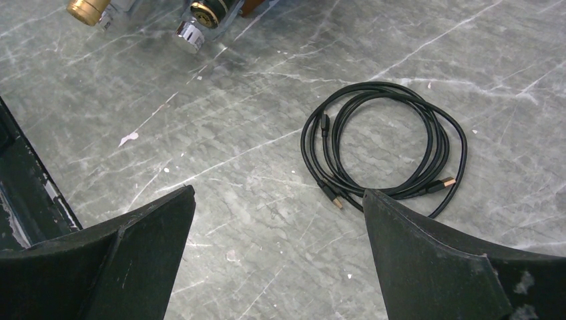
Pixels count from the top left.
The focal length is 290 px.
1. Need depth of point (x=292, y=101) from the camera.
It's 38.8 centimetres away.
2. Range to point (x=298, y=87)?
Roughly 39.3 centimetres.
3. Compared to point (x=438, y=179), how much farther from the lens is point (x=45, y=202)?
by 8.0 centimetres
4. Camera-to-point (x=109, y=135) range?
Maybe 42.2 centimetres.
5. Work out how far point (x=163, y=129) is from the camera's viewpoint.
40.9 centimetres, roughly.
6. Can you estimate how far point (x=64, y=141) is from point (x=292, y=101)?
34.9 centimetres
